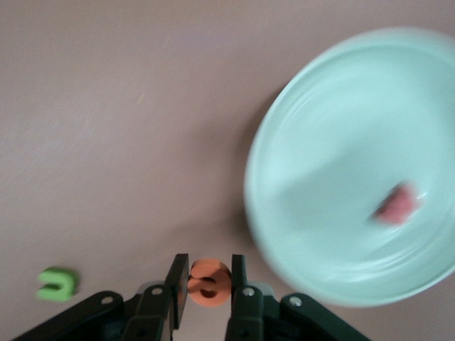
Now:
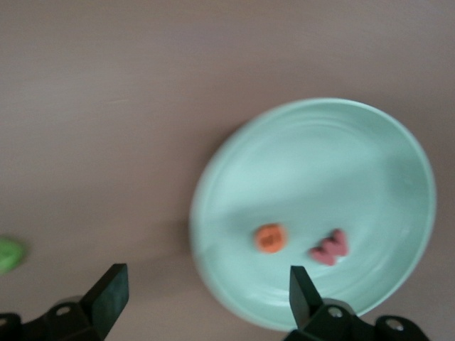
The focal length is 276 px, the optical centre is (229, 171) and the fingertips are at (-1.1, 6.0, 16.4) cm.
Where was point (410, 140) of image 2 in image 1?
out of view
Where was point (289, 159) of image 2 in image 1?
[329, 121]
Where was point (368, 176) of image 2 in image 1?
[418, 121]
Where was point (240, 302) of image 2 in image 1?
[319, 285]
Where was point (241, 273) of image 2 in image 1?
[306, 254]
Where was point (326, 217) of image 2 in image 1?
[383, 175]
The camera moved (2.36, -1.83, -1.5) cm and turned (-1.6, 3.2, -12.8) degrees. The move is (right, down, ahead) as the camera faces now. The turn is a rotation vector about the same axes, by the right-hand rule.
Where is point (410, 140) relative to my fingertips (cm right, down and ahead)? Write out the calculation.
Match in image 1: out of view, so can't triangulate
Depth by eye: about 21.2 cm
Right of the camera: about 14.1 cm
Down from the camera: about -2.4 cm
Offset = (right, down, depth) - fingertips = (14.1, -2.4, 21.2) - (-1.1, 6.0, 16.4) = (15.2, -8.4, 4.8) cm
Between the fingers? no
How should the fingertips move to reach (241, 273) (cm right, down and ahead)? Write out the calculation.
Match in image 1: (306, 254)
Lens distortion: small
With the camera's turn undone = (306, 254) rotated by (1.6, -3.2, 12.8) degrees = (270, 258)
Parallax in x = 270 - 241 = 29 px
Pixels from centre = 270 - 229 = 41 px
Depth = (focal length * move right - pixels from centre * move ahead) / parallax = (276 * 2.36 - 41 * (-1.5)) / 29 = (651.36 - (-61.5)) / 29 = 712.86 / 29 = 24.6 cm
Right of the camera = (x - centre x) * depth / focal length = (241 - 229) * 24.6 / 276 = 1.1 cm
Down from the camera = (y - centre y) * depth / focal length = (273 - 171) * 24.6 / 276 = 9.1 cm
Offset = (right, down, depth) - fingertips = (1.1, 9.1, 24.6) - (-1.1, 6.0, 16.4) = (2.2, 3.1, 8.2) cm
Between the fingers? no
